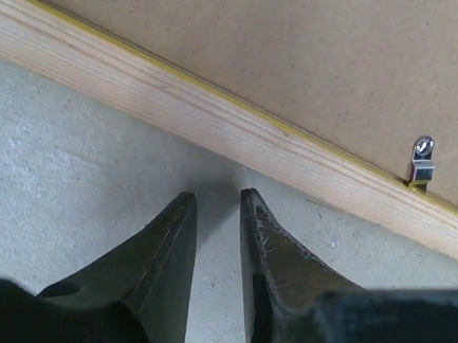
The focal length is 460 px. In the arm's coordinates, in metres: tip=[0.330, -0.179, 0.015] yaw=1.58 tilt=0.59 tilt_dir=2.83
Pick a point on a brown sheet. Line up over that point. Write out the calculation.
Brown sheet: at (408, 1)
Where the gripper would land: (217, 194)
Gap right in the image ≈ 0.061 m
Gap up in the image ≈ 0.062 m
Image right, in the arm's axes = (cos(yaw), sin(yaw)) = (cos(1.58), sin(1.58)) = (-0.009, 1.000)
Image up, in the arm's axes = (-sin(yaw), cos(yaw)) = (-1.000, -0.009)
Move = gap right · image right + gap up · image up = 0.061 · (-0.009, 1.000) + 0.062 · (-1.000, -0.009) = (-0.063, 0.060) m
New position = tip + move = (0.330, -0.179) + (-0.063, 0.060) = (0.267, -0.119) m
Length of the move = √((-0.063)² + 0.060²) = 0.087 m
Lined up already (within 0.02 m)? 0.087 ≥ 0.02, so no
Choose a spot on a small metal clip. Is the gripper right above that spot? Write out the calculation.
Small metal clip: at (424, 145)
Where the gripper would land: (217, 194)
Gap right in the image ≈ 0.074 m
Gap up in the image ≈ 0.013 m
Image right, in the arm's axes = (cos(yaw), sin(yaw)) = (cos(1.58), sin(1.58)) = (-0.009, 1.000)
Image up, in the arm's axes = (-sin(yaw), cos(yaw)) = (-1.000, -0.009)
Move = gap right · image right + gap up · image up = 0.074 · (-0.009, 1.000) + 0.013 · (-1.000, -0.009) = (-0.014, 0.074) m
New position = tip + move = (0.330, -0.179) + (-0.014, 0.074) = (0.316, -0.105) m
Length of the move = √((-0.014)² + 0.074²) = 0.075 m
Lined up (within 0.02 m)? 0.075 ≥ 0.02, so no
